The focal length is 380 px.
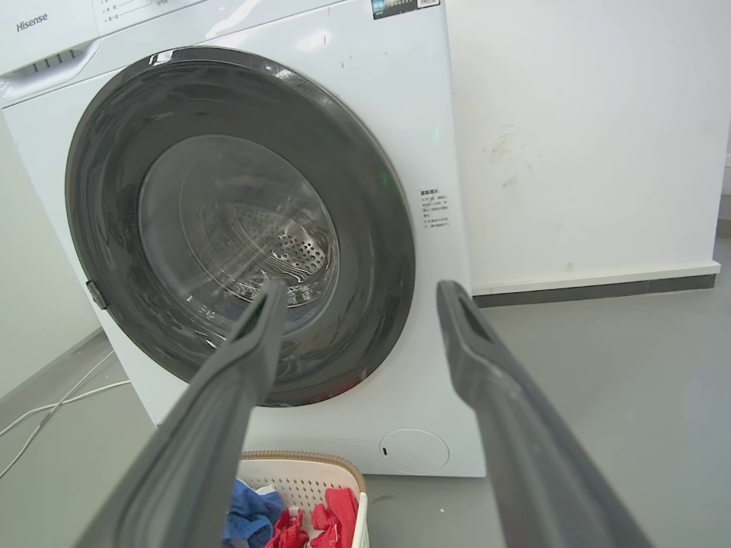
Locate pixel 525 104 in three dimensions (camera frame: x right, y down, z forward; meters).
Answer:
(0.388, -0.415, 0.917)

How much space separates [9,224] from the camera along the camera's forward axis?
3.608 ft

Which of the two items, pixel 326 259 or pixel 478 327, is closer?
pixel 478 327

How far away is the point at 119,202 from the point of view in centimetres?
50.1

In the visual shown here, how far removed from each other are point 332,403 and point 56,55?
60.8 cm

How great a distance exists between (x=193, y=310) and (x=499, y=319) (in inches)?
32.87

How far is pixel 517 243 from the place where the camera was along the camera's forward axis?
1067 millimetres

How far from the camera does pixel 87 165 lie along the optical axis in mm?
465

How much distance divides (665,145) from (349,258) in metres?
0.911

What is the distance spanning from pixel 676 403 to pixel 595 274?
422 mm

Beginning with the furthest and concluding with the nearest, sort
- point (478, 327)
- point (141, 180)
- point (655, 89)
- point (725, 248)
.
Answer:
point (725, 248), point (655, 89), point (141, 180), point (478, 327)

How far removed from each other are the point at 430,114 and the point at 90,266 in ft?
1.685

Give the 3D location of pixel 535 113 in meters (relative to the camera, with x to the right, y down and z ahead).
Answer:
(0.415, -0.396, 0.920)

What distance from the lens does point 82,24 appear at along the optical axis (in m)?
0.423

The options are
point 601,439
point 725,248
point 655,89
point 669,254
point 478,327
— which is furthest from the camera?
point 725,248

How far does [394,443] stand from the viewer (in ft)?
2.066

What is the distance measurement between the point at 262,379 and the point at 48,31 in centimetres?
59.4

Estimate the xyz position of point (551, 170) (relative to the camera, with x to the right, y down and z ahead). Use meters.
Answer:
(0.476, -0.268, 0.970)

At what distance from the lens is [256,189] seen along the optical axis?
0.504 metres

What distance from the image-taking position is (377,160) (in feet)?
1.274

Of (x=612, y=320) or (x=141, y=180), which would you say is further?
(x=612, y=320)

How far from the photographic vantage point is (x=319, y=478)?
593 millimetres

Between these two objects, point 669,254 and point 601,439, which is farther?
point 669,254
